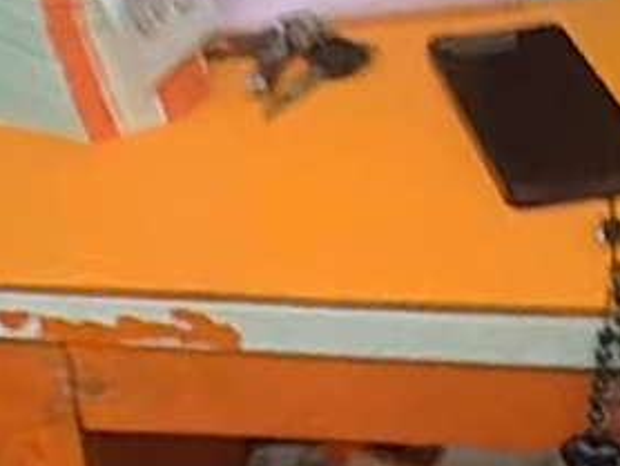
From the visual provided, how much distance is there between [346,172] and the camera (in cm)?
67.4

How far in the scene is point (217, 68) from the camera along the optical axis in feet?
2.454

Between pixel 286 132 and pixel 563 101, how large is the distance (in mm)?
149

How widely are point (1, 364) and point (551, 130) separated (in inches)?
11.84

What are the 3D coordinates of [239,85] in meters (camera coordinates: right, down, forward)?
(-0.037, -0.077, 0.735)

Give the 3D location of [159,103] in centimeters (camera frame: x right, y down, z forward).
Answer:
(-7.5, -6.5, 70.6)

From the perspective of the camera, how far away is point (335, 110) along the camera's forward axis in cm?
71.1

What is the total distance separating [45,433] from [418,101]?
24.0 centimetres

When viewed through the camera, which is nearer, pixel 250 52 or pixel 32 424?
pixel 32 424

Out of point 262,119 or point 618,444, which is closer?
point 618,444

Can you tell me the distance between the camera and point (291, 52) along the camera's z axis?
758 millimetres

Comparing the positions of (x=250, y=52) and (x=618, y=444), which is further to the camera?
(x=250, y=52)

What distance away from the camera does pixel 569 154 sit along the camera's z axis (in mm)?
709

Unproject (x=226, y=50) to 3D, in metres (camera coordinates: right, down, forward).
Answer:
(-0.045, -0.099, 0.763)

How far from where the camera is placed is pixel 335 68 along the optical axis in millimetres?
741

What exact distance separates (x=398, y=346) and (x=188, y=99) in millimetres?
203

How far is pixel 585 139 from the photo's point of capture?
702 millimetres

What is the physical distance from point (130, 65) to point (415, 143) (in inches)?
5.61

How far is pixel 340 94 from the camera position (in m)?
0.719

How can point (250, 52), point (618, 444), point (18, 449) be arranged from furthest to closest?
1. point (250, 52)
2. point (18, 449)
3. point (618, 444)

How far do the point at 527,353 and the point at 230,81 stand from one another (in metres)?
0.245

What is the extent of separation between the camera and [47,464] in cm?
65.6

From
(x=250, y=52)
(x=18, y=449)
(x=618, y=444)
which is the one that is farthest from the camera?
(x=250, y=52)
